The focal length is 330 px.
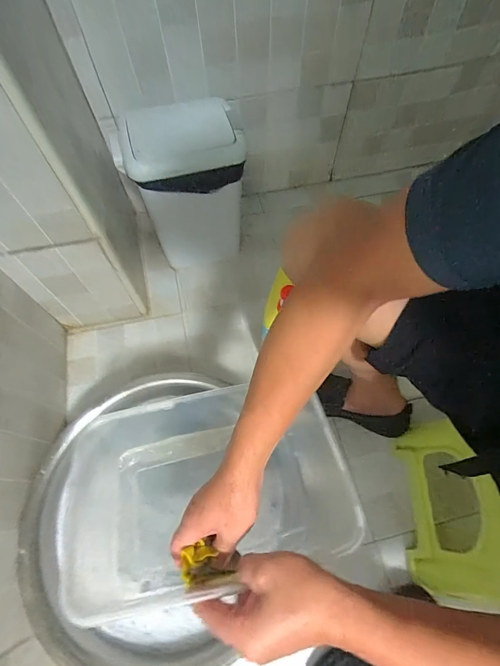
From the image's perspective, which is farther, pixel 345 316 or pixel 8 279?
pixel 8 279

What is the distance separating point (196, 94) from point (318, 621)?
48.73 inches

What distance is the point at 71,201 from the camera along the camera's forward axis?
543 mm

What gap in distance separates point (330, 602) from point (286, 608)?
0.125ft

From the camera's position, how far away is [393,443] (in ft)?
2.355

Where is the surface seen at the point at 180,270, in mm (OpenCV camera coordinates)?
(-191, -174, 921)

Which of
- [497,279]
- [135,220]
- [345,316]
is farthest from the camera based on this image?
[135,220]

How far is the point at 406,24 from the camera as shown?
72.1 centimetres

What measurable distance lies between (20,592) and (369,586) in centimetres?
57.8

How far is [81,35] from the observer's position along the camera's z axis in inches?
26.05

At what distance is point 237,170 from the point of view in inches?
27.20

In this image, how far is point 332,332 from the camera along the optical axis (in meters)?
0.310

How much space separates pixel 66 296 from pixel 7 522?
1.470 ft

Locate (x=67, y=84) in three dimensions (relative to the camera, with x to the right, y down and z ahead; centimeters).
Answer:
(-39.5, -53.8, 72.0)

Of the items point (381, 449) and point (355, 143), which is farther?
point (355, 143)

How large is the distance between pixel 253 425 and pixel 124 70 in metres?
0.803

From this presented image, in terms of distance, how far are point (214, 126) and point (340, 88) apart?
0.375m

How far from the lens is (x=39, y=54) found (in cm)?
66.3

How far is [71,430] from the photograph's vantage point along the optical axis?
0.607 meters

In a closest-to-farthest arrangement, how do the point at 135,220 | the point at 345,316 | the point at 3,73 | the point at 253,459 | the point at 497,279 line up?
the point at 497,279, the point at 345,316, the point at 253,459, the point at 3,73, the point at 135,220

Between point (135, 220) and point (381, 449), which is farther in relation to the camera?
point (135, 220)

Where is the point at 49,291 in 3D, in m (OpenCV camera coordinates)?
(-0.434, -0.090, 0.720)

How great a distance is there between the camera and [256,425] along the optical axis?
340mm
